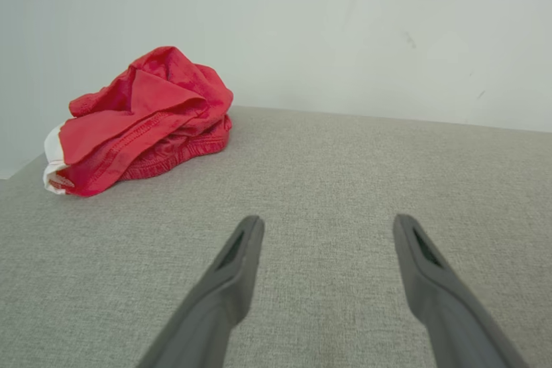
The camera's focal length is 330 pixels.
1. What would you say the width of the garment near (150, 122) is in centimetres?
16.1 centimeters
